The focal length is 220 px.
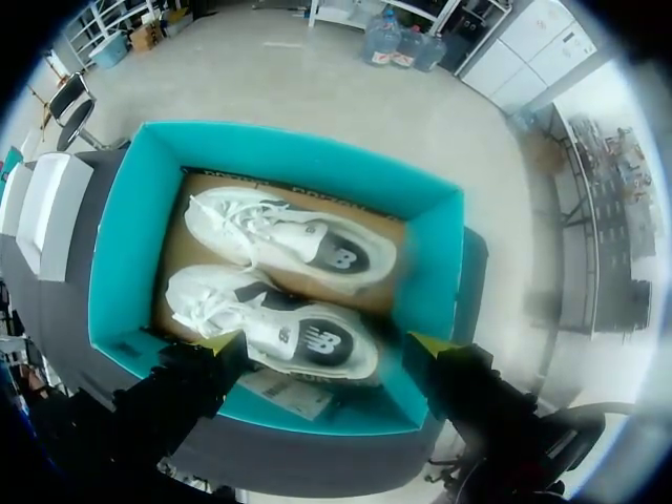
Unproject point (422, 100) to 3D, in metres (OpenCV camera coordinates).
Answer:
(0.767, -1.257, 1.385)

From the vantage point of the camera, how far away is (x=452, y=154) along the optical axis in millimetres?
1348

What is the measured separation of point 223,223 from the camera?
233mm

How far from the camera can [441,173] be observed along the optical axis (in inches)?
51.44

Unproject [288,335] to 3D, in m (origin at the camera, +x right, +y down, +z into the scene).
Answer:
(-0.044, 0.088, 0.224)

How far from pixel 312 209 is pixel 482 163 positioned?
1803 millimetres

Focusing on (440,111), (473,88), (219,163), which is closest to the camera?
(219,163)

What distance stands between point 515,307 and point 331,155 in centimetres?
193.4

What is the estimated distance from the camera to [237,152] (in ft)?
0.78

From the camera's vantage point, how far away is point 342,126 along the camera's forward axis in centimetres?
122.7

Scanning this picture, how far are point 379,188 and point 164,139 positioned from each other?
296 millimetres

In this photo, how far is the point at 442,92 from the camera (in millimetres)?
1449

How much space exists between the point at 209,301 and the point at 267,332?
0.248ft

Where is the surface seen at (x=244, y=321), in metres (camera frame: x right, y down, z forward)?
(-0.091, 0.073, 0.216)

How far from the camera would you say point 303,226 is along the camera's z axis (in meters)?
0.24

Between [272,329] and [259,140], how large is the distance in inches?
7.92

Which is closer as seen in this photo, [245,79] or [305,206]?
[305,206]

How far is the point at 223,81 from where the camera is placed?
1.15m

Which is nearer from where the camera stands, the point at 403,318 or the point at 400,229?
the point at 403,318

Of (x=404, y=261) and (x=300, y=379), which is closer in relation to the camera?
(x=300, y=379)

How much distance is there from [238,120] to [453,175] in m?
1.49

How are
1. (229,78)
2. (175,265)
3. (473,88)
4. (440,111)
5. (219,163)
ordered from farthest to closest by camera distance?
(473,88), (440,111), (229,78), (175,265), (219,163)

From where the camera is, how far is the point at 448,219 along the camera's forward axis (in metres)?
0.24
